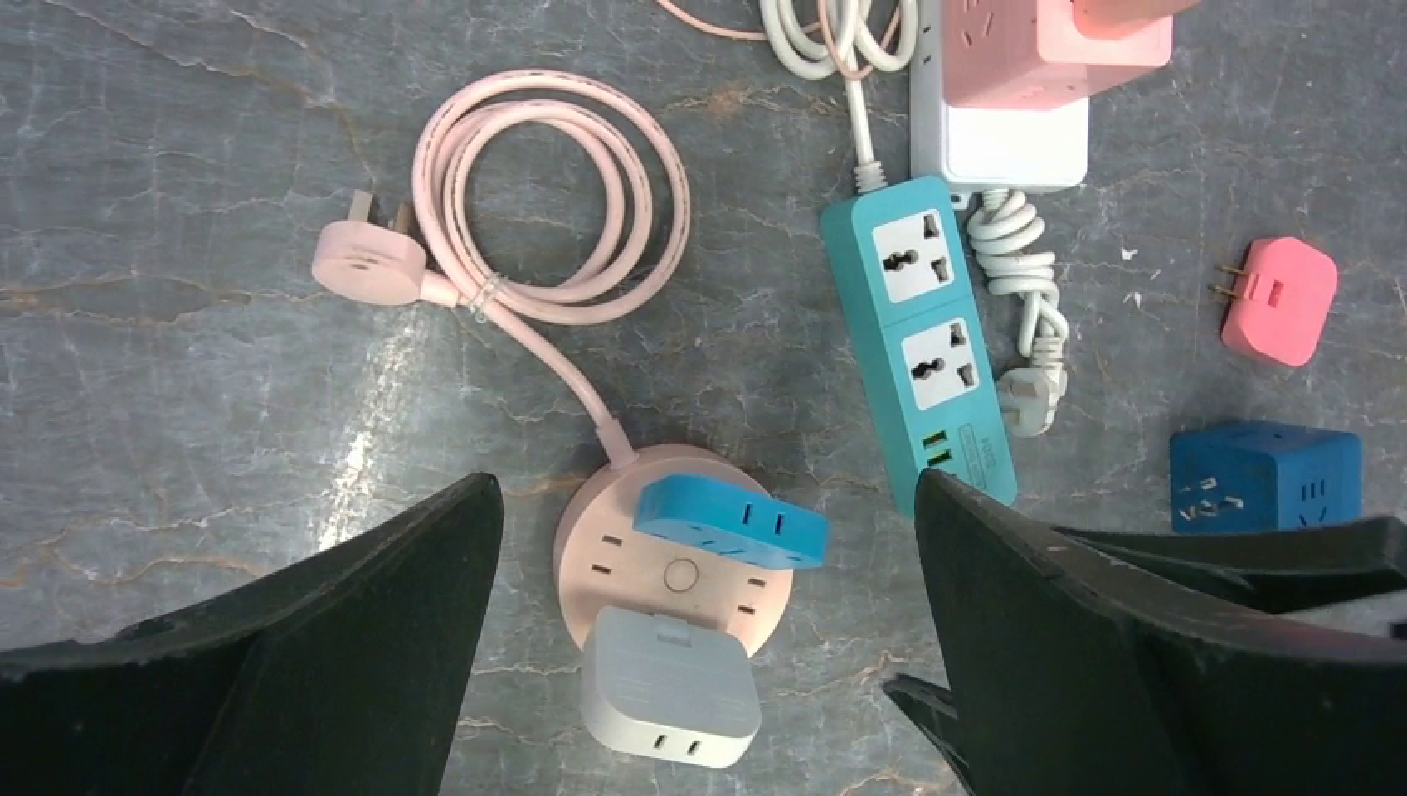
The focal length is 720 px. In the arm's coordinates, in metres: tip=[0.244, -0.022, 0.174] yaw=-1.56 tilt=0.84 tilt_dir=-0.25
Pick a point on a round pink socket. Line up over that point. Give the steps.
Round pink socket: pixel (642, 572)
Spot straight below the gripper: (607, 418)
Gap right in the image ≈ 0.012 m
Gap up in the image ≈ -0.062 m
Image right, in the arm's axes = (cos(yaw), sin(yaw)) = (cos(-1.56), sin(-1.56)) = (0.011, -1.000)
Image up, in the arm's axes = (-sin(yaw), cos(yaw)) = (1.000, 0.011)
Move = gap right × image right + gap up × image up = 0.012 × (0.011, -1.000) + (-0.062) × (1.000, 0.011) = (-0.062, -0.013) m
Goal = tip + move = (0.244, -0.022) + (-0.062, -0.013) = (0.182, -0.035) m
Length of the move = √((-0.062)² + (-0.013)²) = 0.063 m
Lined up already (within 0.02 m)? 0.063 ≥ 0.02, so no
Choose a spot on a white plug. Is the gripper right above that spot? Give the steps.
White plug: pixel (671, 708)
Spot straight below the gripper: (607, 418)
Gap right in the image ≈ 0.013 m
Gap up in the image ≈ -0.096 m
Image right, in the arm's axes = (cos(yaw), sin(yaw)) = (cos(-1.56), sin(-1.56)) = (0.011, -1.000)
Image up, in the arm's axes = (-sin(yaw), cos(yaw)) = (1.000, 0.011)
Move = gap right × image right + gap up × image up = 0.013 × (0.011, -1.000) + (-0.096) × (1.000, 0.011) = (-0.096, -0.014) m
Goal = tip + move = (0.244, -0.022) + (-0.096, -0.014) = (0.148, -0.036) m
Length of the move = √((-0.096)² + (-0.014)²) = 0.097 m
Lined up (within 0.02 m)? 0.097 ≥ 0.02, so no
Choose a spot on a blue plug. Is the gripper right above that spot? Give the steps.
Blue plug: pixel (701, 513)
Spot straight below the gripper: (607, 418)
Gap right in the image ≈ 0.022 m
Gap up in the image ≈ -0.026 m
Image right, in the arm's axes = (cos(yaw), sin(yaw)) = (cos(-1.56), sin(-1.56)) = (0.011, -1.000)
Image up, in the arm's axes = (-sin(yaw), cos(yaw)) = (1.000, 0.011)
Move = gap right × image right + gap up × image up = 0.022 × (0.011, -1.000) + (-0.026) × (1.000, 0.011) = (-0.026, -0.022) m
Goal = tip + move = (0.244, -0.022) + (-0.026, -0.022) = (0.218, -0.044) m
Length of the move = √((-0.026)² + (-0.022)²) = 0.034 m
Lined up (within 0.02 m)? 0.034 ≥ 0.02, so no
